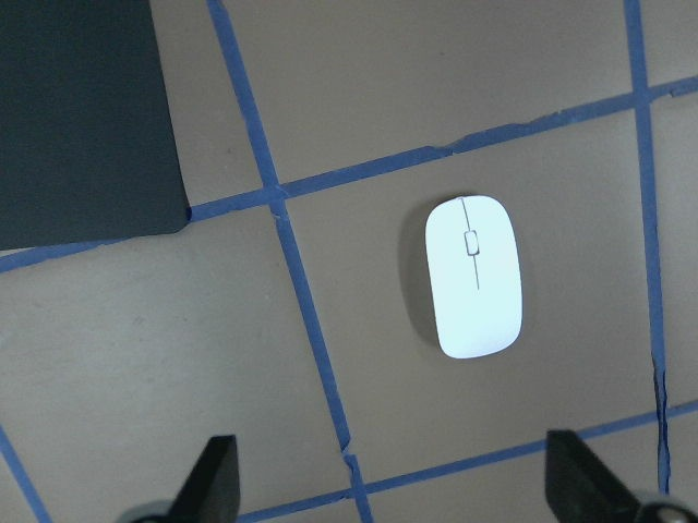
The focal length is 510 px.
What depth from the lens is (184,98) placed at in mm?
302

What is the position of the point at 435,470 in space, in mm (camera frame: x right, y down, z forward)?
(66, 162, 394)

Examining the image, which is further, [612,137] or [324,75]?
[612,137]

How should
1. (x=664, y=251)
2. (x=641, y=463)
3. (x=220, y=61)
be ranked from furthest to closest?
(x=641, y=463) → (x=664, y=251) → (x=220, y=61)

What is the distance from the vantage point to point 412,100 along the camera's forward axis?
1.021 ft

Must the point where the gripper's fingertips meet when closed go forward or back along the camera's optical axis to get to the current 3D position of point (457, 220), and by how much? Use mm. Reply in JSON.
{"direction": "forward", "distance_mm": 157}

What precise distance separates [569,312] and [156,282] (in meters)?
0.286

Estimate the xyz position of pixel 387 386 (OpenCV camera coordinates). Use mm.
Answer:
(27, 91, 369)

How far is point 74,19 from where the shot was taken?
0.283 meters

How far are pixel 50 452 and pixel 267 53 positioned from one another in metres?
0.320

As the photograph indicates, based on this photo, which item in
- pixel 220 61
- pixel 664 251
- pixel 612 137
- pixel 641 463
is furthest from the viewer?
pixel 641 463

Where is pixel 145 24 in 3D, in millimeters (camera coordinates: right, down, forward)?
(-117, -135, 287)

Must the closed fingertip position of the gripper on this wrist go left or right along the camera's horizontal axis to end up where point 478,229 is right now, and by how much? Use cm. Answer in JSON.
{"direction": "right", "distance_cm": 6.8}

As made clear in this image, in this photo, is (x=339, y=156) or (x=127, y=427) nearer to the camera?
(x=339, y=156)

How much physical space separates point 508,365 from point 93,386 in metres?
0.296

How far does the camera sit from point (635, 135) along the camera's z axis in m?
0.326

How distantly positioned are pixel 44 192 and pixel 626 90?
0.368 metres

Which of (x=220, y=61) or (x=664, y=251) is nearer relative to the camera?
(x=220, y=61)

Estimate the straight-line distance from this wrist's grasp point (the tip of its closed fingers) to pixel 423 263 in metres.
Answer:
0.195

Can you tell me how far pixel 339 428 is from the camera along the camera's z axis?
377 mm

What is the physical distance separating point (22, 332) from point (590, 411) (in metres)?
0.411

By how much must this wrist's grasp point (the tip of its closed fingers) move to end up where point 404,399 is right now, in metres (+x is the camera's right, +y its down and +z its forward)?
(0.027, 0.044, 0.213)

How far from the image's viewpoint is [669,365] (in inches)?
14.93

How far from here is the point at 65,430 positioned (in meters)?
0.364

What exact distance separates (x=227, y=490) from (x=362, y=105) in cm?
23.9

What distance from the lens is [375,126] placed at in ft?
1.031

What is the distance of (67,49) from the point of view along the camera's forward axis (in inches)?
11.33
